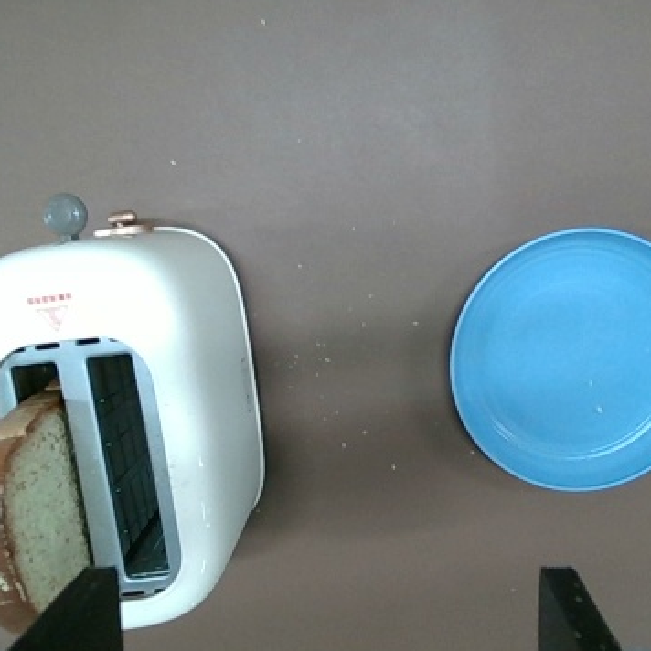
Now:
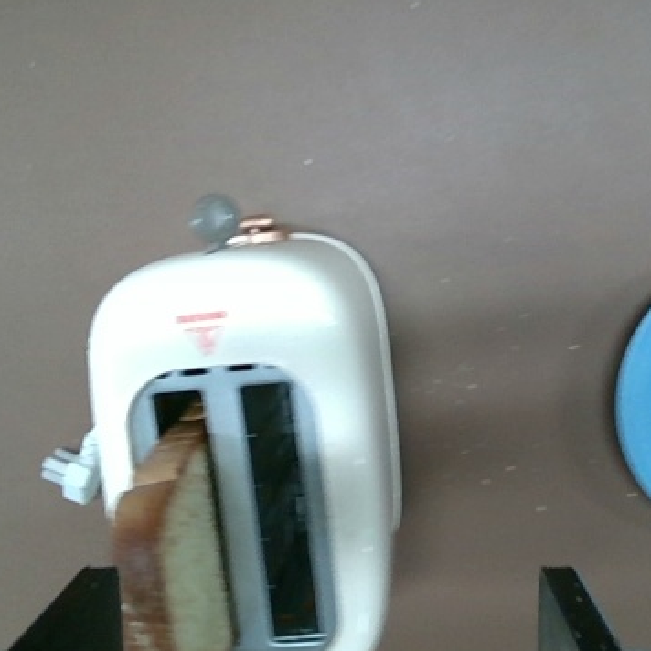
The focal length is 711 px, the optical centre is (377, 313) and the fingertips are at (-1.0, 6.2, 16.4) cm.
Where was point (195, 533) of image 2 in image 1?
[45, 482]
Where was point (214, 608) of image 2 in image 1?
[69, 547]
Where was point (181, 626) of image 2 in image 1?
[28, 556]
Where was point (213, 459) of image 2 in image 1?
[68, 422]
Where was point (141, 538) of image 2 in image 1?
out of view
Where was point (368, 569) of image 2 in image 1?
[207, 512]
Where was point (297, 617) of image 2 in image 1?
[151, 558]
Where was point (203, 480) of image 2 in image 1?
[57, 439]
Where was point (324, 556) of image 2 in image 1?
[167, 502]
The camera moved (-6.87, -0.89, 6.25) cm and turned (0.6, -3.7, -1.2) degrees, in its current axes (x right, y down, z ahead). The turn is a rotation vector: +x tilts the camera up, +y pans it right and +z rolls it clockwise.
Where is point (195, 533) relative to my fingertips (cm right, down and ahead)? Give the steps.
Same point in image 1: (45, 482)
Lens distortion: small
Corrected for the turn = (45, 482) rotated by (-0.6, 3.7, 1.2) degrees = (95, 479)
Parallax in x = 95 - 195 = -100 px
Pixels from centre = 95 - 377 = -282 px
Depth = (focal length * move right - pixels from centre * move ahead) / parallax = (711 * (-6.87) - (-282) * 6.25) / (-100) = (-4884.57 - (-1762.5)) / (-100) = -3122.07 / (-100) = 31.2 cm
Right of the camera = (x - centre x) * depth / focal length = (195 - 377) * 31.2 / 711 = -8.0 cm
Down from the camera = (y - centre y) * depth / focal length = (533 - 313) * 31.2 / 711 = 9.7 cm
From the fingertips = (right, down, depth) - fingertips = (-8.0, 9.7, 31.2) - (-1.0, 6.2, 16.4) = (-7.0, 3.5, 14.8) cm
Would the fingertips close on that exact spot? no
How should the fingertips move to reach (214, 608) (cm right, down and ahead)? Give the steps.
Same point in image 1: (69, 547)
Lens distortion: small
Corrected for the turn = (69, 547) rotated by (-0.6, 3.7, 1.2) degrees = (116, 543)
Parallax in x = 116 - 214 = -98 px
Pixels from centre = 116 - 377 = -261 px
Depth = (focal length * move right - pixels from centre * move ahead) / parallax = (711 * (-6.87) - (-261) * 6.25) / (-98) = (-4884.57 - (-1631.25)) / (-98) = -3253.32 / (-98) = 33.2 cm
Right of the camera = (x - centre x) * depth / focal length = (214 - 377) * 33.2 / 711 = -7.6 cm
Down from the camera = (y - centre y) * depth / focal length = (608 - 313) * 33.2 / 711 = 13.8 cm
From the fingertips = (right, down, depth) - fingertips = (-7.6, 13.8, 33.2) - (-1.0, 6.2, 16.4) = (-6.6, 7.6, 16.8) cm
Would the fingertips close on that exact spot? no
